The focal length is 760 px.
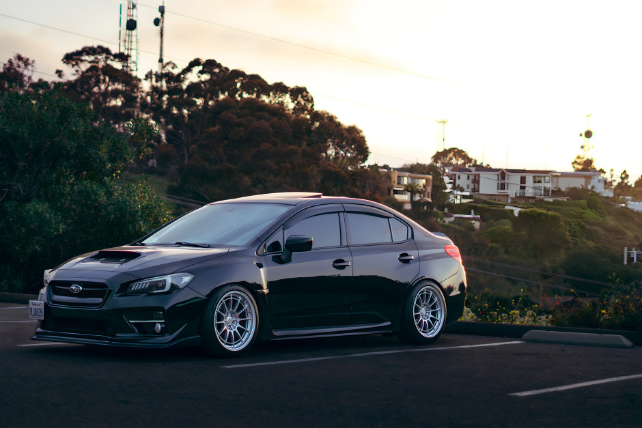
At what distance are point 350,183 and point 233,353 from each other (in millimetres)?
44535

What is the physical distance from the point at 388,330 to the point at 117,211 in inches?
486

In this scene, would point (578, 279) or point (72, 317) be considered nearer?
point (72, 317)

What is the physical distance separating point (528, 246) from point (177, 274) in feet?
232

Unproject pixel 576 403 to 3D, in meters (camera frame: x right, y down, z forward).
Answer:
(1.87, 1.39, 5.61)

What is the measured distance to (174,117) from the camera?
5375cm

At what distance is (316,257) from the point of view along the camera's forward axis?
26.7 feet

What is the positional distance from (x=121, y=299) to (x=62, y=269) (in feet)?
3.00

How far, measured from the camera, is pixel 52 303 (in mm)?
7375

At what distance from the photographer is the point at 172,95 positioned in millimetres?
53781

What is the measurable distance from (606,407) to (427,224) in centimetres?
6060

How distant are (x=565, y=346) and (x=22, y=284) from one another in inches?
598

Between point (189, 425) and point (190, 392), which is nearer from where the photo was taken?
point (189, 425)

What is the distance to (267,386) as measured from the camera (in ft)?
19.7

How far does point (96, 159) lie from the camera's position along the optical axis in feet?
69.8

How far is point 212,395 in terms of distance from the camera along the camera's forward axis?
18.2 ft

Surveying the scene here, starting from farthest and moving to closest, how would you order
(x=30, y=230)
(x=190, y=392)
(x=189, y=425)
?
(x=30, y=230) → (x=190, y=392) → (x=189, y=425)

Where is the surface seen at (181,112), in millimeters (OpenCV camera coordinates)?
(-9825, -7158, 53750)

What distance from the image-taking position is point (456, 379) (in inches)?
257

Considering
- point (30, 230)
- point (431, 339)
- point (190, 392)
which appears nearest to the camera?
point (190, 392)

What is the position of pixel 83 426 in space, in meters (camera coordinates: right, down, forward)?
(-1.43, 1.28, 4.59)

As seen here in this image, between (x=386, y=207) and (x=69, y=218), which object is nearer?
(x=386, y=207)

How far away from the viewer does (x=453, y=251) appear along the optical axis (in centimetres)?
969
